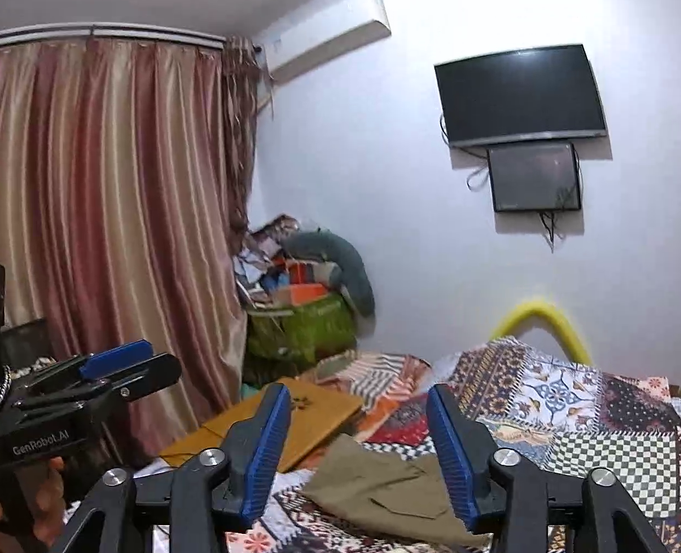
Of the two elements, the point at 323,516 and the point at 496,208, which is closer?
the point at 323,516

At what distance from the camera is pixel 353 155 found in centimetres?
182.4

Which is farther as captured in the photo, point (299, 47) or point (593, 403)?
point (299, 47)

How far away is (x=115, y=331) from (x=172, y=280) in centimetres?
41.0

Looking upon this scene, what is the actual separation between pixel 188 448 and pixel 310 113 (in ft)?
6.318

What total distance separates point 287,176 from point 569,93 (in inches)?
67.69

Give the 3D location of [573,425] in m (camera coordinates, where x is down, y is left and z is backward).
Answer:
(0.287, -0.466, -0.508)

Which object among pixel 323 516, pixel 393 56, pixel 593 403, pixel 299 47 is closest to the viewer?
pixel 323 516

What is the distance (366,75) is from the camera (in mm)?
1670

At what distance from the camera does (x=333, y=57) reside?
1.780 metres

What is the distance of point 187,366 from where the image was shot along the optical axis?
1633 mm

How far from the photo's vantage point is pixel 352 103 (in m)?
1.764

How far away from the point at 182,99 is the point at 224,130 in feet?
1.255

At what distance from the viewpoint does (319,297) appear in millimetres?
1773

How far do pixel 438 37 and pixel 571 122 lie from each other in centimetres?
80.4

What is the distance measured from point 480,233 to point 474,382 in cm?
96.0

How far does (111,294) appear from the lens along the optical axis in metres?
1.367

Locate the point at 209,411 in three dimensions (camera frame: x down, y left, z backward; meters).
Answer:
(0.729, 0.739, -1.664)

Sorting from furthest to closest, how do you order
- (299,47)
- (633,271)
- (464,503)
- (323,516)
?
(299,47)
(633,271)
(323,516)
(464,503)

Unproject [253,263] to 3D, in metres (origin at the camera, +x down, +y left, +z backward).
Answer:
(-0.085, 0.514, -1.967)

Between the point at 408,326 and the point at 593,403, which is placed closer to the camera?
the point at 593,403

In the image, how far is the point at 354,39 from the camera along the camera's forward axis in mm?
1596

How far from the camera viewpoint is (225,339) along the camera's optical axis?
176.2 centimetres
